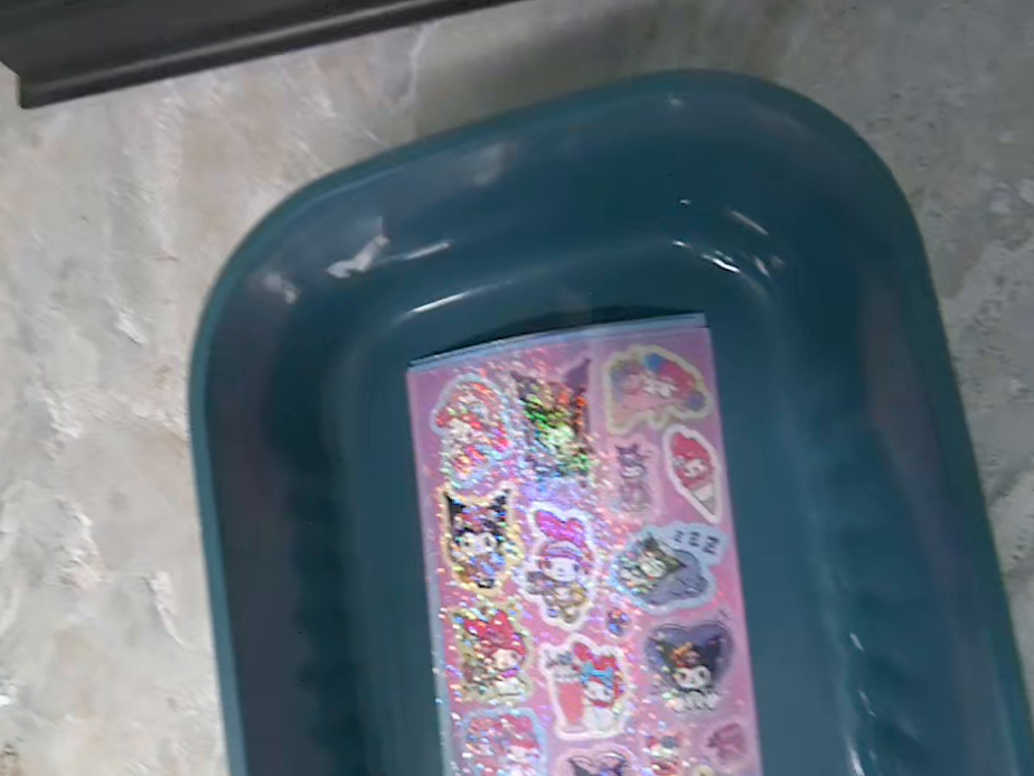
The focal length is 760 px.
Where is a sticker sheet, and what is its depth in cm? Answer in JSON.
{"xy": [595, 642], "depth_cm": 21.2}
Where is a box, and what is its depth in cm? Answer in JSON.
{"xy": [946, 619], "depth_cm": 16.1}
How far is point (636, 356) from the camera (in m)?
0.213
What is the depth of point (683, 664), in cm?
20.9
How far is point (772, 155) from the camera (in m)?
0.168
